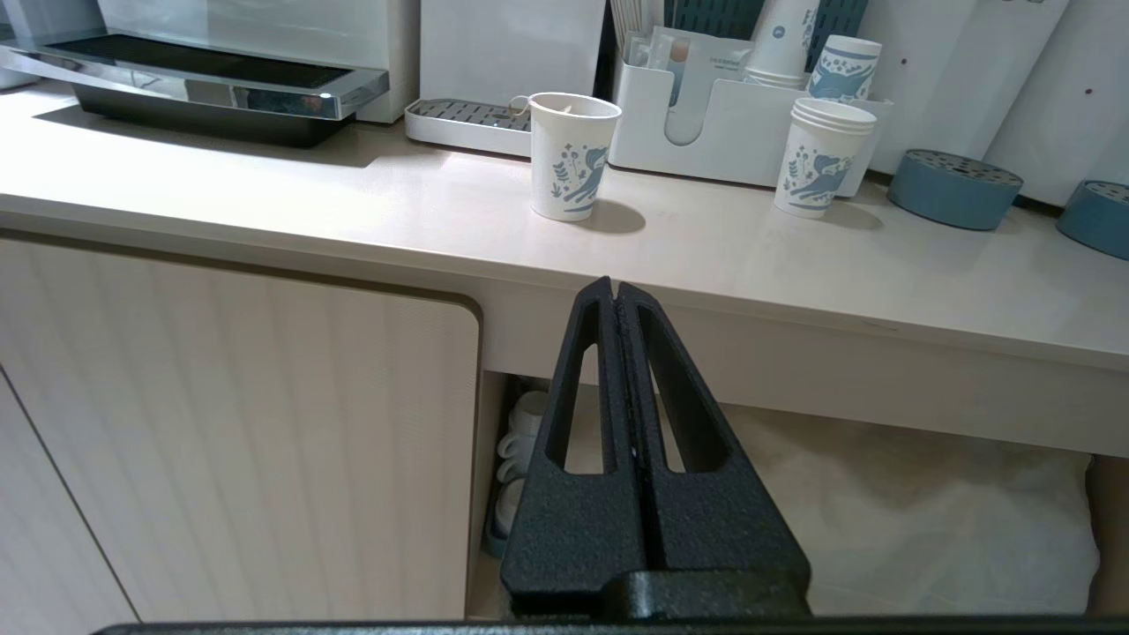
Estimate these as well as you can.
Estimate the cup at <833, 126>'s real width, not how big it looks in the image.
a: 0.6 inches b: 1.2 inches c: 2.4 inches d: 0.3 inches
Answer:
c: 2.4 inches
What's the span of the cup at <833, 126> along its longest direction?
a: 4.4 inches b: 7.9 inches c: 2.5 inches d: 14.2 inches
Answer:
a: 4.4 inches
Find the depth of the cup at <833, 126>.
a: 20.4 inches b: 42.3 inches c: 9.8 inches
Answer:
a: 20.4 inches
